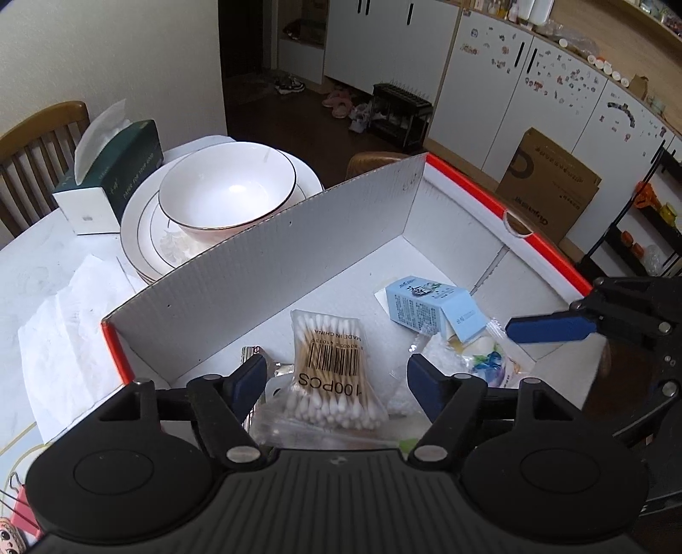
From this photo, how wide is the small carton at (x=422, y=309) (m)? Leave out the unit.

0.043

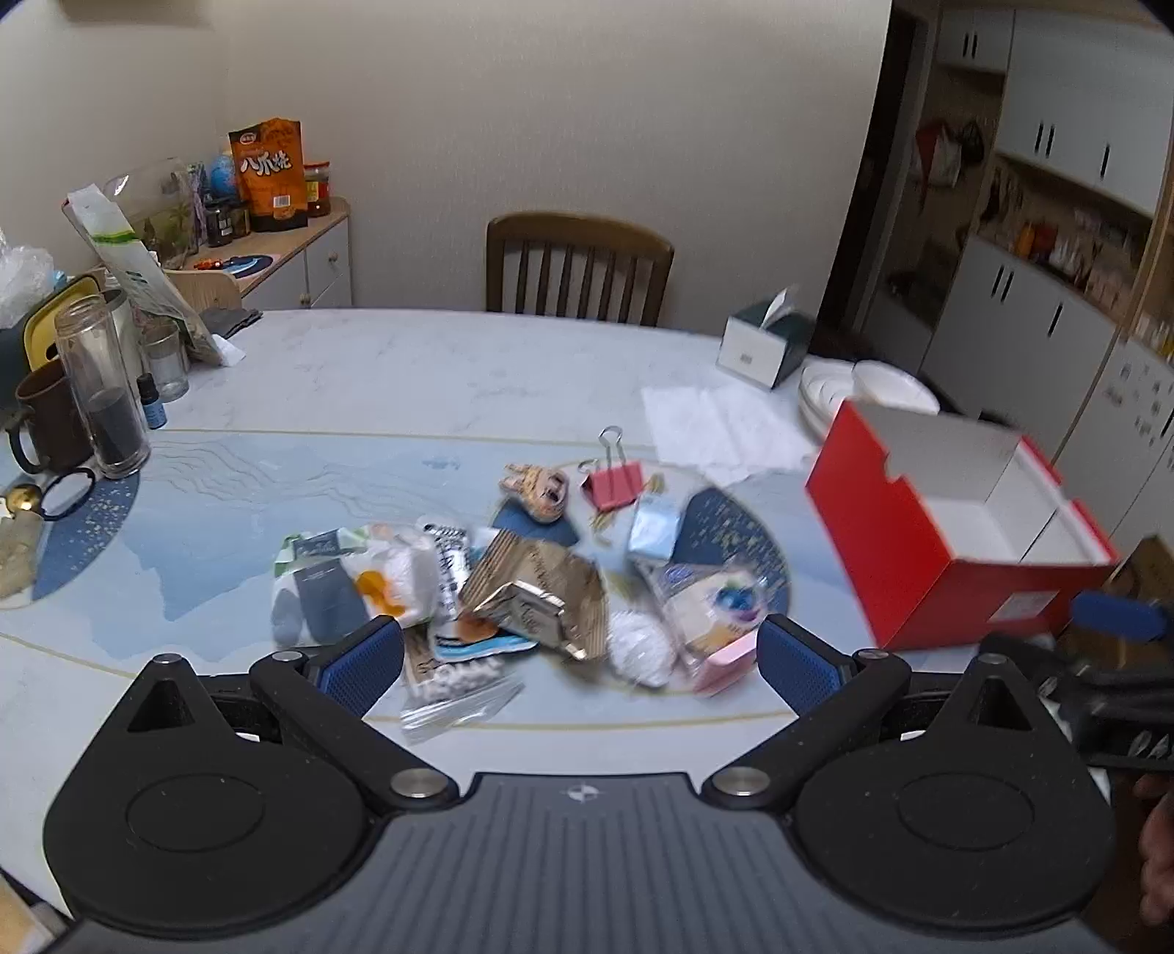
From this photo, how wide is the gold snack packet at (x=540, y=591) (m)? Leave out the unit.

0.064

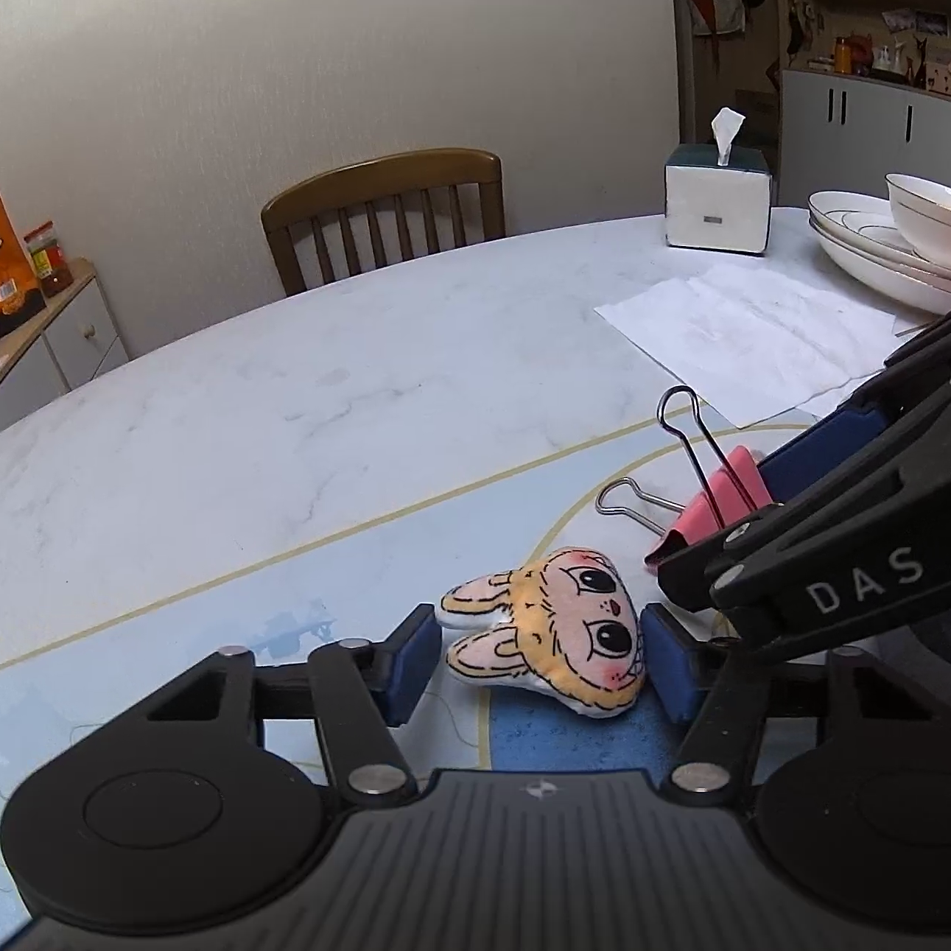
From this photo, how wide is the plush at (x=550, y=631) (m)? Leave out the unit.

0.052

